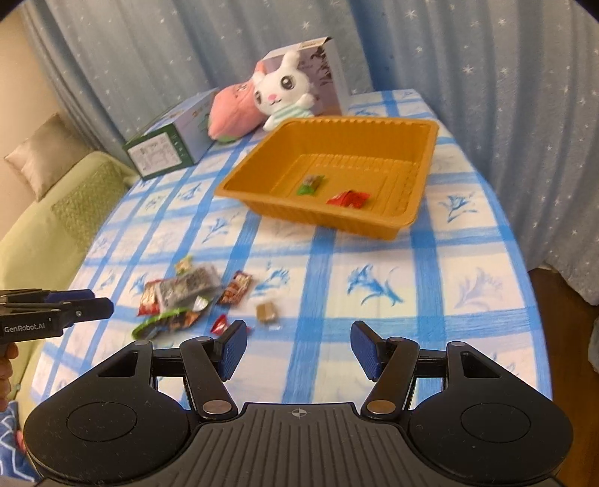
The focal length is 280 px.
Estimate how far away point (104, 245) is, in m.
0.539
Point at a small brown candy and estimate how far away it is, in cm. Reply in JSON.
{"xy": [267, 312], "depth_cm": 29.5}
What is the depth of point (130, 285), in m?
0.416
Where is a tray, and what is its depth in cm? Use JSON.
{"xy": [406, 181], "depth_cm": 36.7}
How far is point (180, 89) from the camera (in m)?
0.841
